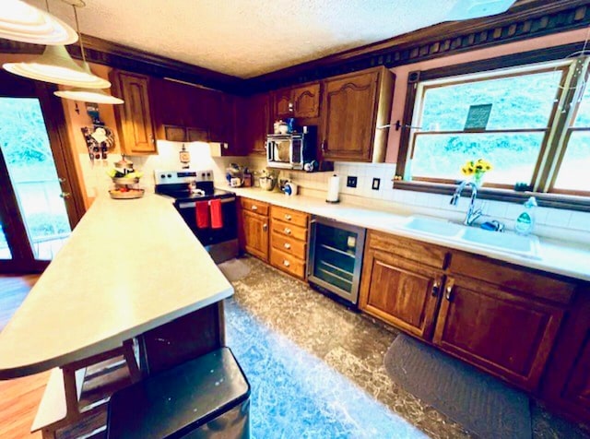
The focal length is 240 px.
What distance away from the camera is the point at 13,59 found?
230cm

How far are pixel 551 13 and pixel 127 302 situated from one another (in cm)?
286

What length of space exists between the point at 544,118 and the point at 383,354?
2109 mm

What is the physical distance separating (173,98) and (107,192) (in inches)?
54.3

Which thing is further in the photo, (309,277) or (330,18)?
(309,277)

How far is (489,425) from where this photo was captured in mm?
1372

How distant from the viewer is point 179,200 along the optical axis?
2854 millimetres

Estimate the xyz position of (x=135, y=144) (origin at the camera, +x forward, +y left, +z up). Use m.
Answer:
(2.73, 1.83, 0.86)

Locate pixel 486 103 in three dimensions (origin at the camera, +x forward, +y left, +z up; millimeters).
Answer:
(1943, -1555, 941)

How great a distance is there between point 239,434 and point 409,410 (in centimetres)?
112

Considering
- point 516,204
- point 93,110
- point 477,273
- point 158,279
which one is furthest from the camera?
point 93,110

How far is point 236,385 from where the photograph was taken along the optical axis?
2.96 ft

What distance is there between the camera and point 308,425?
53.3 inches

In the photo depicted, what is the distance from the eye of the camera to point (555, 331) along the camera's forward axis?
1.35 meters

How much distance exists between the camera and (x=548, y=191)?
1759 millimetres

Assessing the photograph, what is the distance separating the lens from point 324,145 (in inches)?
101

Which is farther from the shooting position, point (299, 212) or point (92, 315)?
point (299, 212)

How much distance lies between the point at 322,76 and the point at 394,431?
10.4ft

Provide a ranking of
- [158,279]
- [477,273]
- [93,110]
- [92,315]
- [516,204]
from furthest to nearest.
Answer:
1. [93,110]
2. [516,204]
3. [477,273]
4. [158,279]
5. [92,315]

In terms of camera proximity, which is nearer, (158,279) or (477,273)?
(158,279)

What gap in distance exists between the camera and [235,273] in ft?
9.82

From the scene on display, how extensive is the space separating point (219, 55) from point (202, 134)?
98 cm

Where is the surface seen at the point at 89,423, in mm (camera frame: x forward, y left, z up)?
(1356, 1164, -1159)
